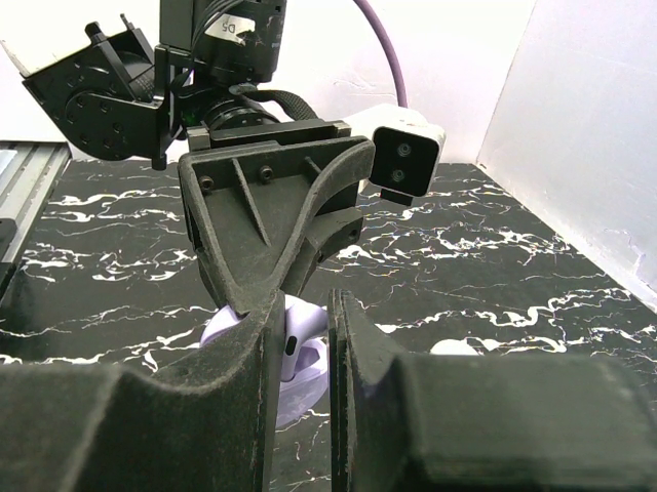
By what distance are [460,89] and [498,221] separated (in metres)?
0.275

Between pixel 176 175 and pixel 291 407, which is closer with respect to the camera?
pixel 291 407

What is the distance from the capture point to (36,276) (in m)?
0.392

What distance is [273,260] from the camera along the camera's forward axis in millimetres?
167

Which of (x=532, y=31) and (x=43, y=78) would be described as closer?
(x=43, y=78)

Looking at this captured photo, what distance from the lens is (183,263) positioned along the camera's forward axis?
0.438 meters

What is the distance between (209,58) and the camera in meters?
0.238

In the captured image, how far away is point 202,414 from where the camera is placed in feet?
0.174

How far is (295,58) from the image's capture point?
0.626 metres

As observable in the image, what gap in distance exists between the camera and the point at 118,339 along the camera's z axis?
0.346 meters

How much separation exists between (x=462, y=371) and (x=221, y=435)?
0.045 meters

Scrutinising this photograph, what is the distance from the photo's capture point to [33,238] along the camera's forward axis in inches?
17.19

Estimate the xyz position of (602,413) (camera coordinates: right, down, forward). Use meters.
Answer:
(0.022, 0.013, 0.031)

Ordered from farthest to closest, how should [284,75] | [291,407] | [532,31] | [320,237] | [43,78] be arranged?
[532,31]
[284,75]
[43,78]
[320,237]
[291,407]

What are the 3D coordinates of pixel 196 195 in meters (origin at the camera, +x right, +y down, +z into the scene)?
(-0.058, -0.024, 0.176)

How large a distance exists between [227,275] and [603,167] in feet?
2.057

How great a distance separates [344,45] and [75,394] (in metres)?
0.689
